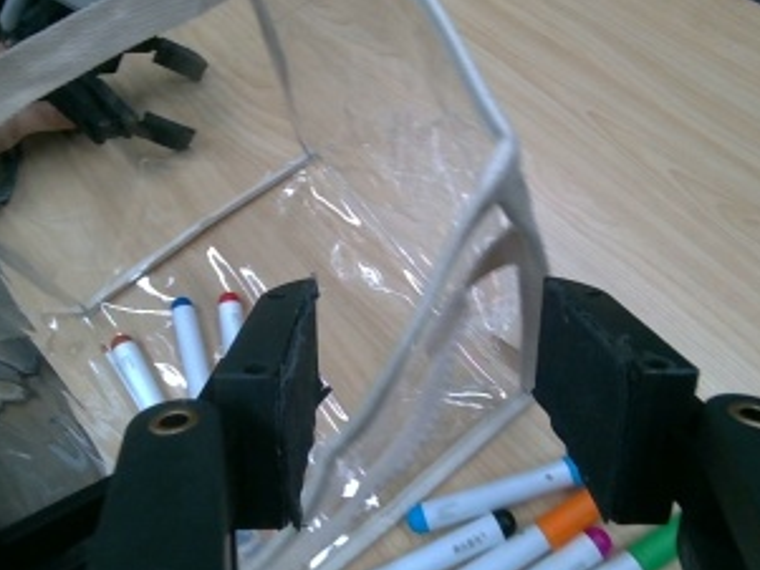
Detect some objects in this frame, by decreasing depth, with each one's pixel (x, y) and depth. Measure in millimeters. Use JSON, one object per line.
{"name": "marker pen", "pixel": [188, 334], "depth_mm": 356}
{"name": "marker pen", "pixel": [231, 316], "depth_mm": 356}
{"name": "marker pen", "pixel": [127, 356], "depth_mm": 346}
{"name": "marker pen", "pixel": [445, 510], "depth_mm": 287}

